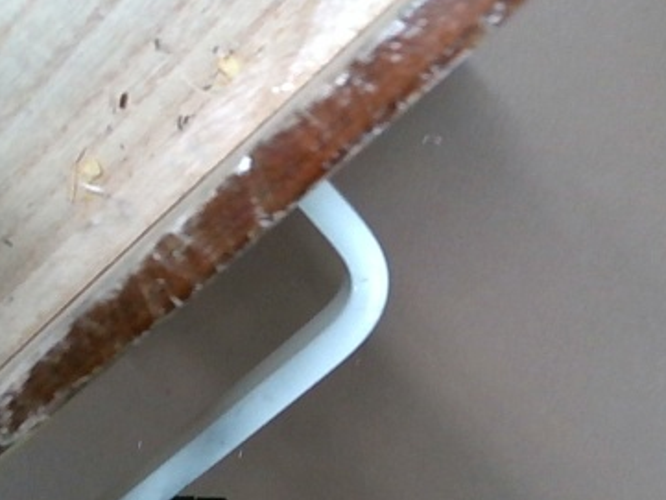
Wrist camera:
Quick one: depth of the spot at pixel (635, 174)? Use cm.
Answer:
28.1 cm from the camera.
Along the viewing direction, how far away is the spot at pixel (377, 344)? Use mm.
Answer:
Roughly 292 mm.
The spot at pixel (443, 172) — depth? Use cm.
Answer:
It's 28.0 cm away.
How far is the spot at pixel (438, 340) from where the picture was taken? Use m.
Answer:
The depth is 0.291 m.
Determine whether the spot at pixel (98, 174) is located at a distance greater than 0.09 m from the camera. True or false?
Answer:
True.
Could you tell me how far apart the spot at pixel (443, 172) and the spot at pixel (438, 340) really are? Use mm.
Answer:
Close to 66 mm.
